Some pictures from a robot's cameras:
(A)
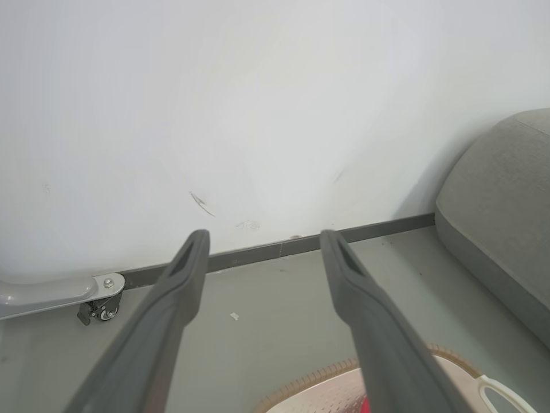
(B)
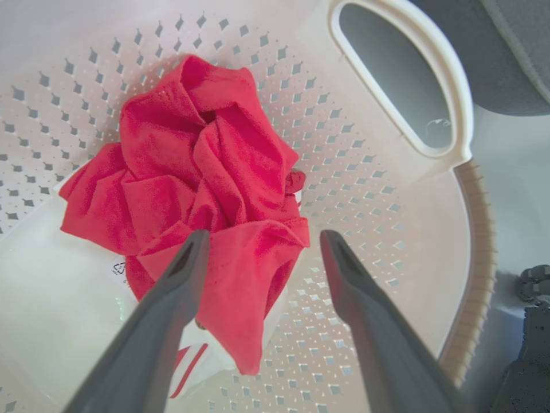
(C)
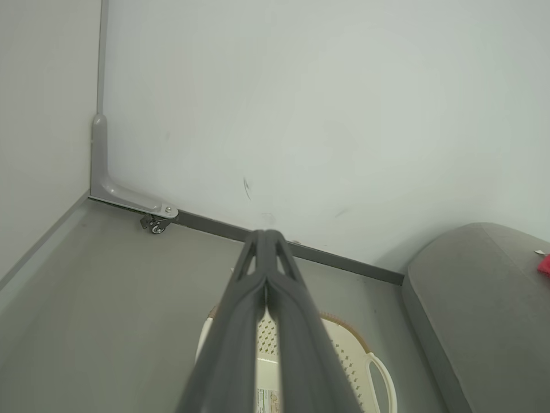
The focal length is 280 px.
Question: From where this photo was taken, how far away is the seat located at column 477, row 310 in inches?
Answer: From the viewpoint of this photo, the seat located at column 477, row 310 is 22.2 in away.

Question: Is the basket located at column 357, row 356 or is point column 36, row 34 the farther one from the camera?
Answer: Checking the basket located at column 357, row 356 against point column 36, row 34, the farther from the camera turns out to be the basket located at column 357, row 356.

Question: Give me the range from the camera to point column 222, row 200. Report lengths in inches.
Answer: Along the camera's viewing axis, point column 222, row 200 is 28.2 in out.

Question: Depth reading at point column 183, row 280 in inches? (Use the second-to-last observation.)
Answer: From where the picture was taken, point column 183, row 280 is about 3.2 in away.

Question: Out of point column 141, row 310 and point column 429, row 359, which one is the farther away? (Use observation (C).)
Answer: In terms of distance to the camera, between point column 141, row 310 and point column 429, row 359 the larger belongs to point column 429, row 359.

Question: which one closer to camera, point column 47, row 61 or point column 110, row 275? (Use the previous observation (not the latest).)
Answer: Between point column 47, row 61 and point column 110, row 275, the one more in the foreground is point column 47, row 61.

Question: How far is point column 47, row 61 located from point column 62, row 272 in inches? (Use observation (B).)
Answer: The direct distance between point column 47, row 61 and point column 62, row 272 works out to 6.0 in.

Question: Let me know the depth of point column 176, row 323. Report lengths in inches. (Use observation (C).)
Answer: The range from the camera to point column 176, row 323 is 21.7 in.

